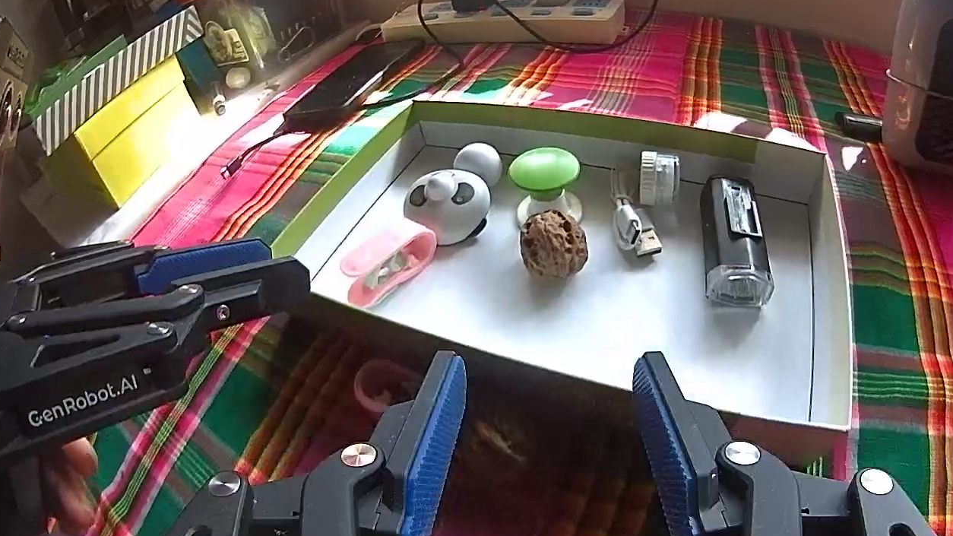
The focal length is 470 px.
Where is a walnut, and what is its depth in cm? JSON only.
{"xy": [554, 249], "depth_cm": 18.9}
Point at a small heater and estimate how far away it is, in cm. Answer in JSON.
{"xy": [938, 122], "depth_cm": 20.4}
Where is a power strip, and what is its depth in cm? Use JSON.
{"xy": [584, 20], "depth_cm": 38.6}
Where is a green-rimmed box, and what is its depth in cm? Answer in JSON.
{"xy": [774, 366], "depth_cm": 16.5}
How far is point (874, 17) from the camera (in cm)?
36.6
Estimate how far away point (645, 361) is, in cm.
11.2
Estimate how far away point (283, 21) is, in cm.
46.6
